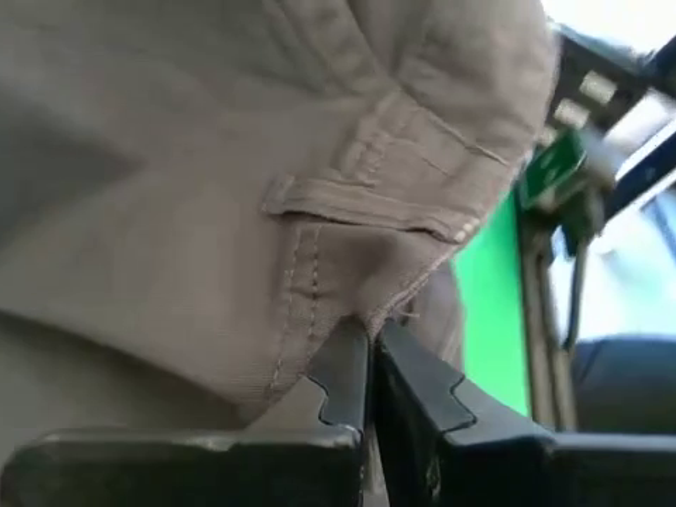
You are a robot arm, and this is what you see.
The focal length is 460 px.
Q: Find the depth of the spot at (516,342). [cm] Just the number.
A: 21.8
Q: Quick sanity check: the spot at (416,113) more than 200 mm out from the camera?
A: no
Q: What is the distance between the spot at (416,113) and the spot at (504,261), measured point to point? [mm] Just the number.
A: 157
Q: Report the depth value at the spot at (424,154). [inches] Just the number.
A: 4.6
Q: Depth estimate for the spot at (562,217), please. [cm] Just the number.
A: 26.9
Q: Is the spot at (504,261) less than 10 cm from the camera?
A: no
